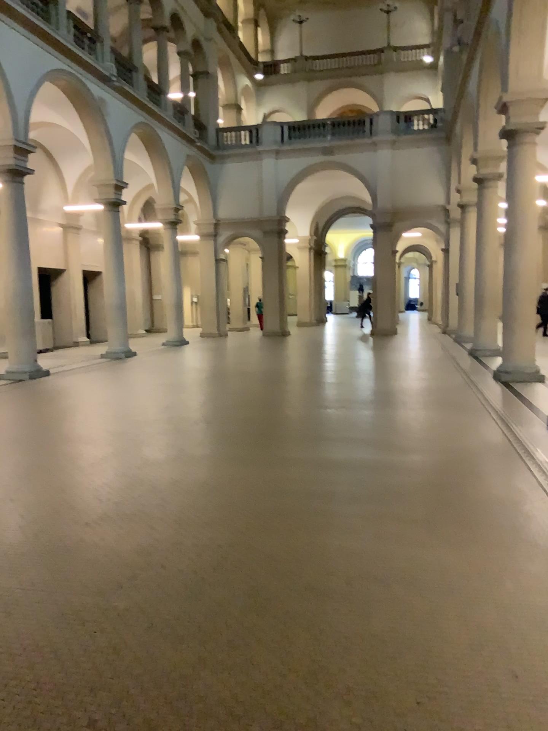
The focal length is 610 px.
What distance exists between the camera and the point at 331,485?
478 cm

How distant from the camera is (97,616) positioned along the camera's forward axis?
2.89 m

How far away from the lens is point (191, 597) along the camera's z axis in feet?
10.1

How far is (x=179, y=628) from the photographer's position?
2781 mm

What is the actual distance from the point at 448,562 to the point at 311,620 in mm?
982

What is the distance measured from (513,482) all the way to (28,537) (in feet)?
11.6

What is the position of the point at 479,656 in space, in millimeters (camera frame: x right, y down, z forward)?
(865, 1253, 2533)

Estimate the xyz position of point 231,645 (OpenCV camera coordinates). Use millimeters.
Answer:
(-182, 1258, 2645)

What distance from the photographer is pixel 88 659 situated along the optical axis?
8.39ft

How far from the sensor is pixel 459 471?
16.3ft

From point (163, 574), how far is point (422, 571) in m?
1.42

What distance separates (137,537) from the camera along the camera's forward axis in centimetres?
385

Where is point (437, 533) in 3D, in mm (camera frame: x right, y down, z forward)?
(1029, 1107, 3797)

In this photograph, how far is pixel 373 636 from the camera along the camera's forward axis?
8.85 feet

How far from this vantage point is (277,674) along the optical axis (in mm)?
2451
